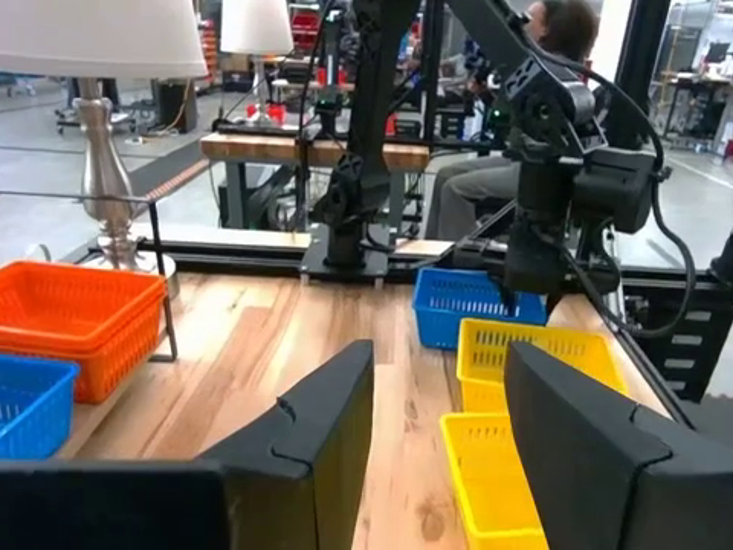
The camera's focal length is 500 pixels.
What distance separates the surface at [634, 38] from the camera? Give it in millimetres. About 593 millimetres
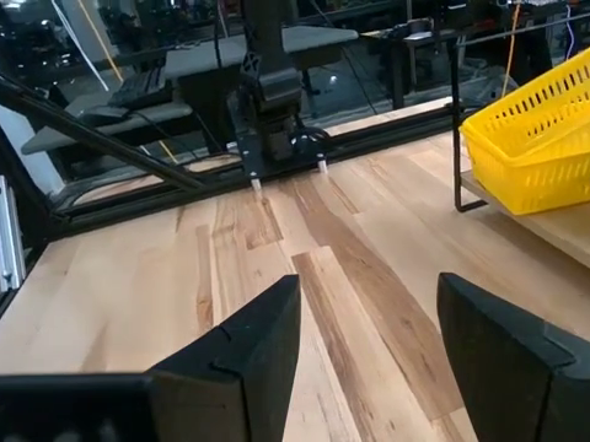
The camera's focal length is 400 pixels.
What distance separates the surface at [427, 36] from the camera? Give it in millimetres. About 2138 millimetres
